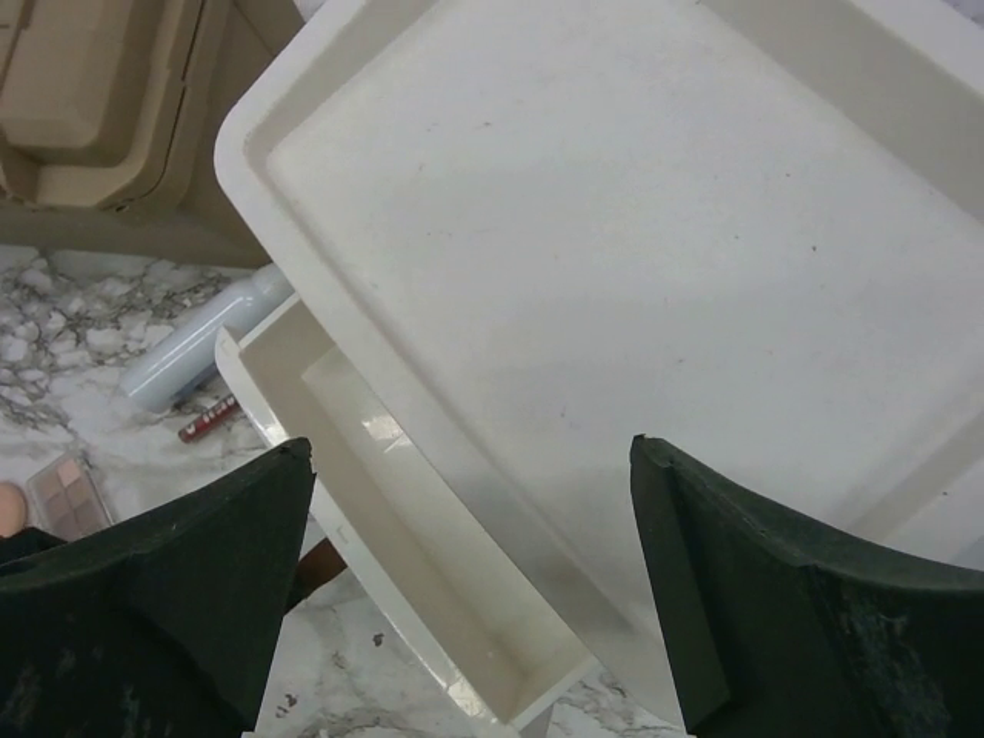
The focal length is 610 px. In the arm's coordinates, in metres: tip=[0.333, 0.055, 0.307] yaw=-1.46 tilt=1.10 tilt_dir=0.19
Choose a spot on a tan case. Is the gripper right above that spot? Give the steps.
Tan case: pixel (120, 88)
Where the gripper would land: (504, 465)
Offset right in the picture ≈ -0.203 m
Offset up in the picture ≈ 0.202 m
Picture right, in the arm's axes = (cos(yaw), sin(yaw)) = (cos(-1.46), sin(-1.46)) = (0.111, -0.994)
Picture up, in the arm's axes = (-sin(yaw), cos(yaw)) = (0.994, 0.111)
Move = offset right × picture right + offset up × picture up = -0.203 × (0.111, -0.994) + 0.202 × (0.994, 0.111) = (0.178, 0.224) m
Target = tip + move = (0.333, 0.055) + (0.178, 0.224) = (0.511, 0.279) m
Length of the move = √(0.178² + 0.224²) = 0.286 m
Lined up (within 0.02 m)? 0.286 ≥ 0.02, so no
